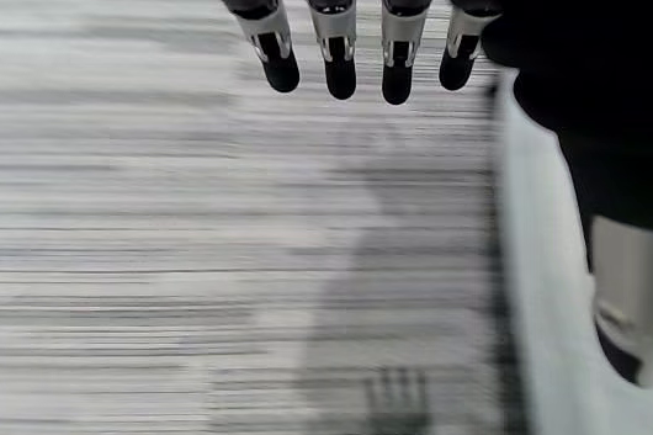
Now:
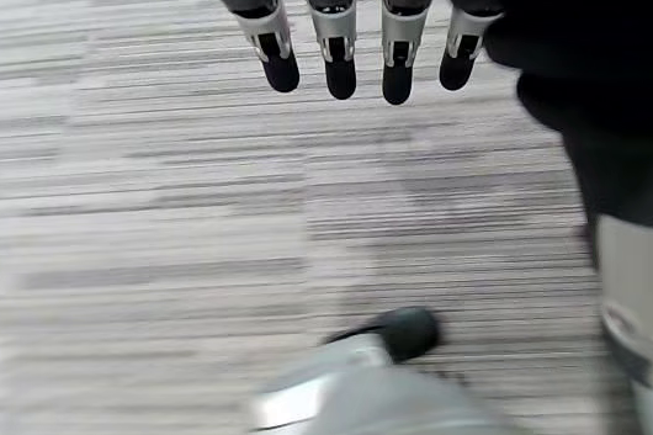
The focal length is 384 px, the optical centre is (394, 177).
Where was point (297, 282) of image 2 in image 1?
[220, 109]
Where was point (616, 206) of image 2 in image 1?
on the gripper
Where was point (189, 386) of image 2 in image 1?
[105, 191]
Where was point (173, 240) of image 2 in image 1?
[93, 63]
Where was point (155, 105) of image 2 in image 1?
out of view
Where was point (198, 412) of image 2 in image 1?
[114, 213]
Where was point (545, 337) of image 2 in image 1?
[444, 167]
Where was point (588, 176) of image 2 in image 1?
on the gripper
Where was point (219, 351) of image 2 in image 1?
[138, 163]
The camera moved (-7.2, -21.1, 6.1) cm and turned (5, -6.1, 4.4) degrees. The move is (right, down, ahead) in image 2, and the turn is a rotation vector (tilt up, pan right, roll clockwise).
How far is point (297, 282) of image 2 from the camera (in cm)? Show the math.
Same point in image 1: (220, 109)
Lens distortion: small
Corrected for the turn = (220, 109) rotated by (-5, 6.1, -4.4) degrees = (265, 156)
Disparity in y = 156 - 282 = -126 px
Pixels from centre = 156 - 177 = -21 px
Depth = (focal length * move down - pixels from centre * move ahead) / disparity = (384 * (-21.1) - (-21) * 6.1) / (-126) = (-8102.4 - (-128.1)) / (-126) = -7974.3 / (-126) = 63.3 cm
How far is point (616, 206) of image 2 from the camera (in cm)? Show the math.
Same point in image 1: it moves with the camera, so can't triangulate
Estimated depth: about 6.8 cm
